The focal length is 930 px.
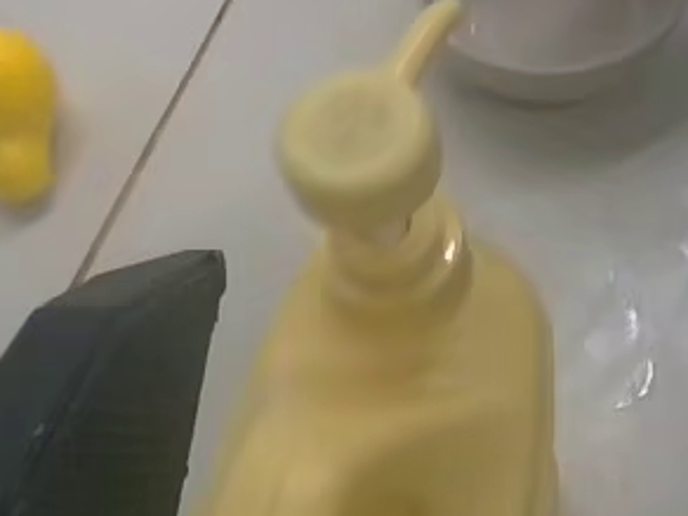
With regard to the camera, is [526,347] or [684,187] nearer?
[526,347]

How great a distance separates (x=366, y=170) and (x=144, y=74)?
304 mm

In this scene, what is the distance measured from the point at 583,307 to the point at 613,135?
0.081m

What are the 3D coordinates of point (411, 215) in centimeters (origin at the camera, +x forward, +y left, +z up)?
(16.0, -1.2, 0.7)

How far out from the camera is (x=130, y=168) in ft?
1.327

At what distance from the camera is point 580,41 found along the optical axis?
38.9 centimetres

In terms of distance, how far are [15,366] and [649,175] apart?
330 mm

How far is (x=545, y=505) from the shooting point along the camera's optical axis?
19.0 centimetres

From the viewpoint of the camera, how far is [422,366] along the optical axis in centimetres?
17.2

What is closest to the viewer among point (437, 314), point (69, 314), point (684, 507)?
point (69, 314)

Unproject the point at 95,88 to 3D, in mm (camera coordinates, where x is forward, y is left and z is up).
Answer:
(432, 110, 77)

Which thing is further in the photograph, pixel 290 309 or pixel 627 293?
pixel 627 293

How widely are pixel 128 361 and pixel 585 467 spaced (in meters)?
0.268

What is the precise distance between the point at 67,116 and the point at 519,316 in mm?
297

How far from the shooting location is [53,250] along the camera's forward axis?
0.395 m

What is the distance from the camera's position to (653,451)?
31.4cm

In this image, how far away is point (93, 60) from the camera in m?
0.442

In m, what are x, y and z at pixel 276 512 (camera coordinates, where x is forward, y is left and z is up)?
(0.161, 0.011, -0.043)

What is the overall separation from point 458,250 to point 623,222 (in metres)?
0.211

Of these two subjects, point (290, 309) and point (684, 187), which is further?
point (684, 187)

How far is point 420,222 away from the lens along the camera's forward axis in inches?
6.44

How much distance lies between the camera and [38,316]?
0.268 feet

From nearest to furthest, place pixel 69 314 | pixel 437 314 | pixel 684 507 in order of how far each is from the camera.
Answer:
pixel 69 314 → pixel 437 314 → pixel 684 507
